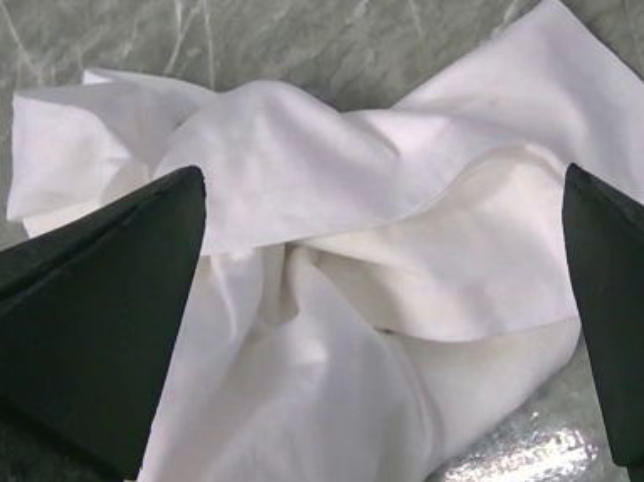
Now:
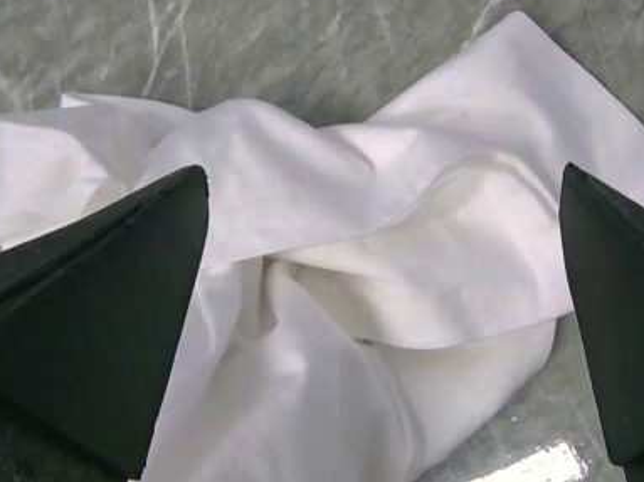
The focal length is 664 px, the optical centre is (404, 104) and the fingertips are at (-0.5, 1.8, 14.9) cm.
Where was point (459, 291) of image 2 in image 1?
[484, 284]
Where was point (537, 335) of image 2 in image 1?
[563, 331]
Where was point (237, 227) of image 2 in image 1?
[259, 212]
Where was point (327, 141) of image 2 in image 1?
[352, 127]
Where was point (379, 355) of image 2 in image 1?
[400, 345]
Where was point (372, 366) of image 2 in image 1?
[393, 357]
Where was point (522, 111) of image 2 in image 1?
[553, 102]
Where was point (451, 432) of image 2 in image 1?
[471, 425]
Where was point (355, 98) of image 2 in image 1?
[381, 82]
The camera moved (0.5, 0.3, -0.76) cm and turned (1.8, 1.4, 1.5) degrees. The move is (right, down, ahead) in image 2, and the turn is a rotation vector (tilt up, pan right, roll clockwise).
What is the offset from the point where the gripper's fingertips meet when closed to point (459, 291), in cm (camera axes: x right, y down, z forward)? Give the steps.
Same point in image 1: (484, 284)
Lens distortion: small
Corrected for the turn = (484, 284) rotated by (-1.8, -1.4, -1.5) degrees = (473, 304)
Disparity in x = 473 - 459 = 14 px
Pixels from centre = 473 - 404 = 69 px
Depth = (focal length * move right - pixels from centre * move ahead) / disparity = (664 * 0.5 - 69 * (-0.76)) / 14 = (332 - (-52.44)) / 14 = 384.44 / 14 = 27.5 cm
Right of the camera = (x - centre x) * depth / focal length = (459 - 404) * 27.5 / 664 = 2.3 cm
Down from the camera = (y - centre y) * depth / focal length = (291 - 104) * 27.5 / 664 = 7.7 cm
Offset = (right, down, depth) - fingertips = (2.3, 7.7, 27.5) - (-0.5, 1.8, 14.9) = (2.8, 5.9, 12.6) cm
Between the fingers? no
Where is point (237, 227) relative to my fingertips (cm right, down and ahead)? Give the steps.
Same point in image 1: (259, 212)
Lens distortion: small
Corrected for the turn = (259, 212) rotated by (-1.8, -1.4, -1.5) degrees = (244, 238)
Disparity in y = 238 - 227 = 11 px
Pixels from centre = 238 - 104 = 134 px
Depth = (focal length * move down - pixels from centre * move ahead) / disparity = (664 * 0.3 - 134 * (-0.76)) / 11 = (199.2 - (-101.84)) / 11 = 301.04 / 11 = 27.4 cm
Right of the camera = (x - centre x) * depth / focal length = (237 - 404) * 27.4 / 664 = -6.9 cm
Down from the camera = (y - centre y) * depth / focal length = (227 - 104) * 27.4 / 664 = 5.1 cm
Offset = (right, down, depth) - fingertips = (-6.9, 5.1, 27.4) - (-0.5, 1.8, 14.9) = (-6.4, 3.3, 12.5) cm
Between the fingers? no
